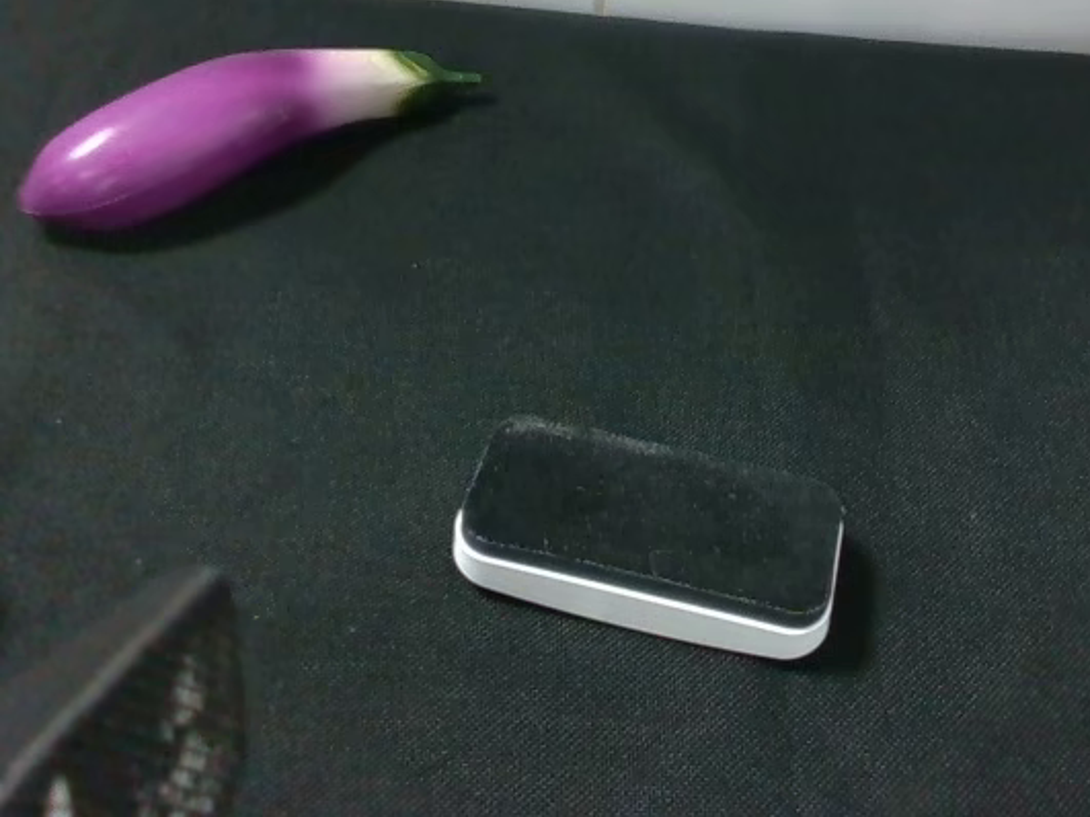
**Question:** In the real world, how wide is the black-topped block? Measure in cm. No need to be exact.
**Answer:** Around 6 cm.

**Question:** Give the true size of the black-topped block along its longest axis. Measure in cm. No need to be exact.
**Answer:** Around 12 cm.

